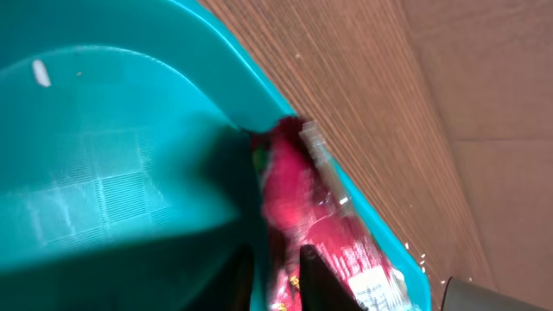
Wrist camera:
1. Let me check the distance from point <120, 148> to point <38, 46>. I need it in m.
approx 0.031 m
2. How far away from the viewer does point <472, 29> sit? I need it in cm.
Roughly 21.7 cm.
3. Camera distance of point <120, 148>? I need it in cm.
It's roughly 8.2 cm from the lens.
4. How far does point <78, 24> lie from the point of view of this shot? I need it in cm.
It's about 7.0 cm away.
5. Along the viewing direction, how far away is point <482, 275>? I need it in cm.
Its depth is about 46.4 cm.
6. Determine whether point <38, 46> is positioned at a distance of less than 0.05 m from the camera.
No
